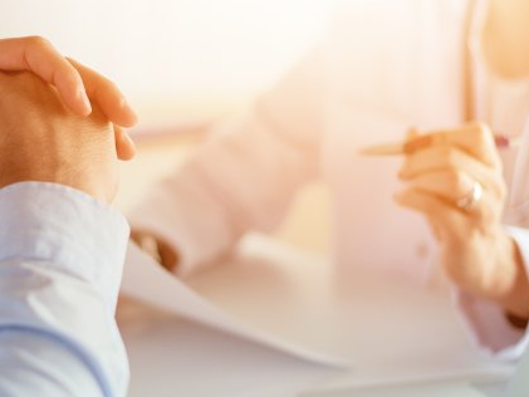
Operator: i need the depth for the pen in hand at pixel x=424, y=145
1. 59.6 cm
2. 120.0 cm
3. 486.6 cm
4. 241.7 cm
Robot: 2. 120.0 cm
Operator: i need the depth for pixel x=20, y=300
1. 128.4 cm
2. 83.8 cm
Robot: 2. 83.8 cm
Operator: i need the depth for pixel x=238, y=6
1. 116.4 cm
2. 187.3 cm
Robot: 2. 187.3 cm
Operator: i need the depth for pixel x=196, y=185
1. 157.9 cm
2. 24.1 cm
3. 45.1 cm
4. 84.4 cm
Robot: 1. 157.9 cm
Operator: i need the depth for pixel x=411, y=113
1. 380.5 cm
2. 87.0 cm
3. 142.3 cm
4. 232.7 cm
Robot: 3. 142.3 cm
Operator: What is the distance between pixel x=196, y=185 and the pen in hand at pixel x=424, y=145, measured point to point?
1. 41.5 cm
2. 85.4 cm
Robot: 1. 41.5 cm
